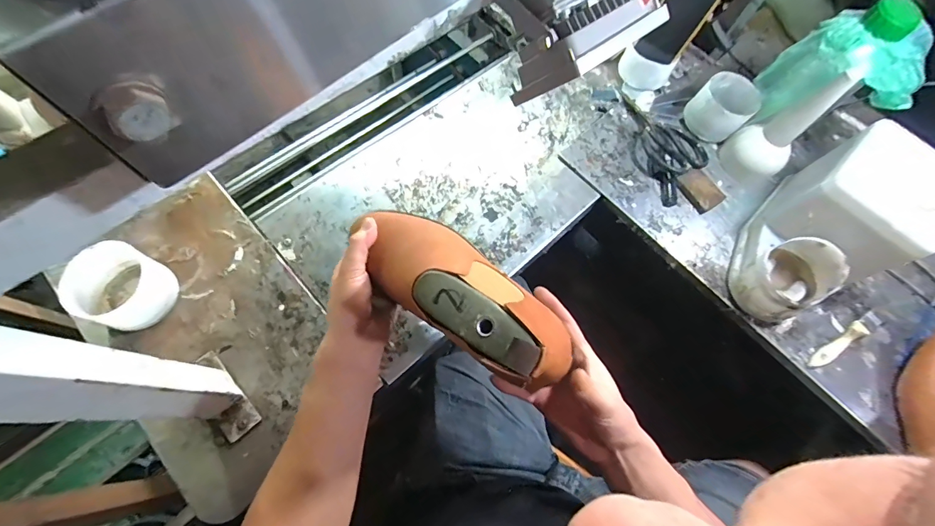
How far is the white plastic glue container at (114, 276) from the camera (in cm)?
48.3
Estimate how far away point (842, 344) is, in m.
0.547
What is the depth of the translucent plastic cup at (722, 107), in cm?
65.4
